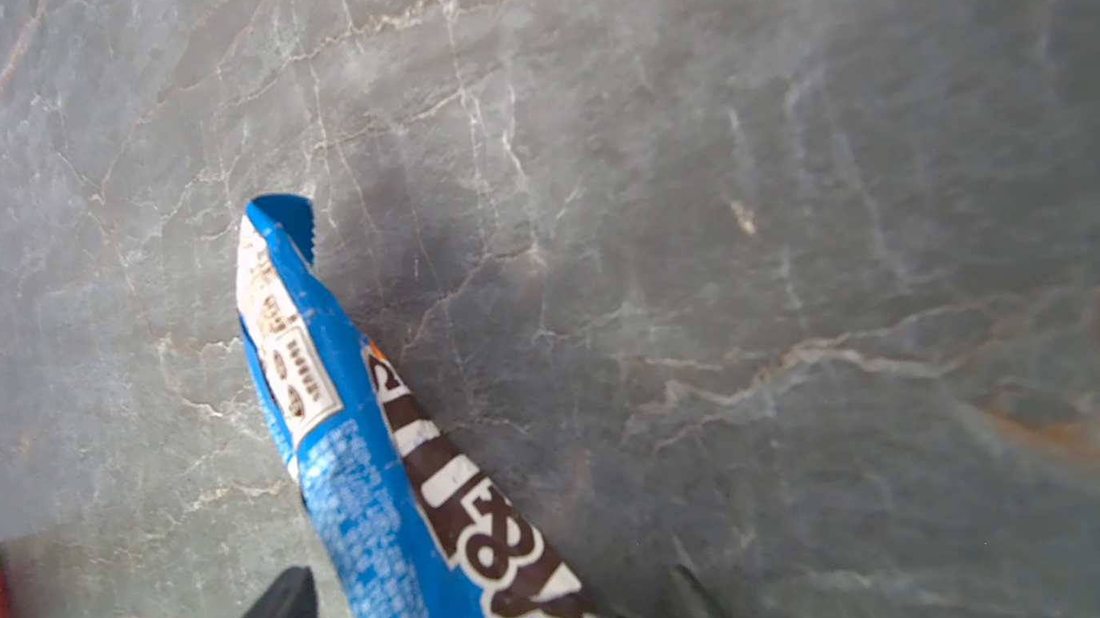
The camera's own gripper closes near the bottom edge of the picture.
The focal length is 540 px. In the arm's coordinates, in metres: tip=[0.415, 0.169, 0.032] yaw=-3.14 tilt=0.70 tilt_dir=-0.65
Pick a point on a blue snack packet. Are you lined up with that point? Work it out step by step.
Blue snack packet: at (397, 491)
Spot straight below the gripper: (481, 602)
Gap right in the image ≈ -0.010 m
Gap up in the image ≈ 0.020 m
Image right, in the arm's axes = (cos(yaw), sin(yaw)) = (cos(-3.14), sin(-3.14)) = (-1.000, -0.002)
Image up, in the arm's axes = (-sin(yaw), cos(yaw)) = (0.002, -1.000)
Move = gap right × image right + gap up × image up = -0.010 × (-1.000, -0.002) + 0.020 × (0.002, -1.000) = (0.010, -0.020) m
New position = tip + move = (0.415, 0.169) + (0.010, -0.020) = (0.425, 0.149) m
Length of the move = √(0.010² + (-0.020)²) = 0.022 m
Lined up (within 0.02 m)? 0.022 ≥ 0.02, so no
